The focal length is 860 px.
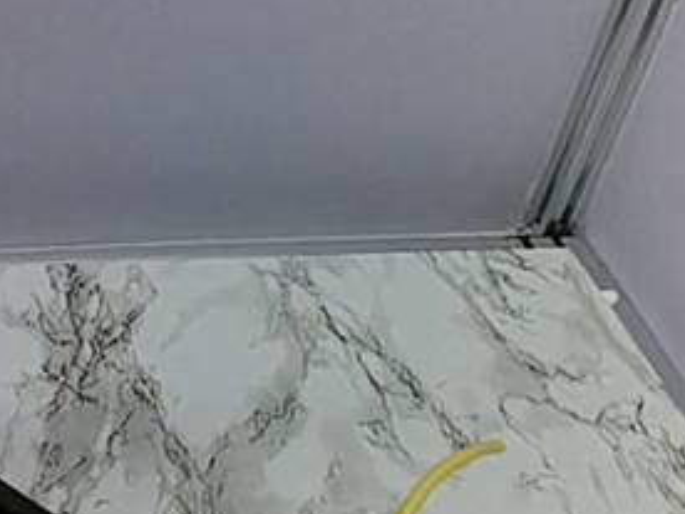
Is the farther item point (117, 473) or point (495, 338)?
point (495, 338)

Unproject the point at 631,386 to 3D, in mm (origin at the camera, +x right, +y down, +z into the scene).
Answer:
(182, 81, 516)

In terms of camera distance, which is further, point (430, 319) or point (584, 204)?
point (584, 204)

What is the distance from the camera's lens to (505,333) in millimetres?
529

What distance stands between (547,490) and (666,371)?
155 millimetres

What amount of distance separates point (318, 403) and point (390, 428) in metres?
0.041

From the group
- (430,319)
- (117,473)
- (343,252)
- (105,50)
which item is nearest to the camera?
(117,473)

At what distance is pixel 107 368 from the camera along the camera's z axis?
440mm

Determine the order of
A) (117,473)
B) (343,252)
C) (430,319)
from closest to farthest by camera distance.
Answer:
(117,473) < (430,319) < (343,252)

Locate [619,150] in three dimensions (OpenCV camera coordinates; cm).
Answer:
(20.8, -8.1, 61.9)

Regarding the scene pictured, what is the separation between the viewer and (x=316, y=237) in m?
0.638

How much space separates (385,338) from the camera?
504 mm

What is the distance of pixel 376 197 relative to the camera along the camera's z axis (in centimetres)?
62.9

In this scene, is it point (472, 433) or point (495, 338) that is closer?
point (472, 433)

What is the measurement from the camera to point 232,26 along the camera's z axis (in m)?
0.508

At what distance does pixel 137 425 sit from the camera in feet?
1.366

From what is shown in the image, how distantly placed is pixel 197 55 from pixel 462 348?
0.793 feet

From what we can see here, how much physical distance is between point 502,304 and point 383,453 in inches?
6.35

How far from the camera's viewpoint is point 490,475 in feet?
1.434

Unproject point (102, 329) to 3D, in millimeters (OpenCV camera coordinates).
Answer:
(-133, 39, 461)

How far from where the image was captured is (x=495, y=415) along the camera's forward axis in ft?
1.548

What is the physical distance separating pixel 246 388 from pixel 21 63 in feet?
0.772

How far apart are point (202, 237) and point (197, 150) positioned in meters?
0.074
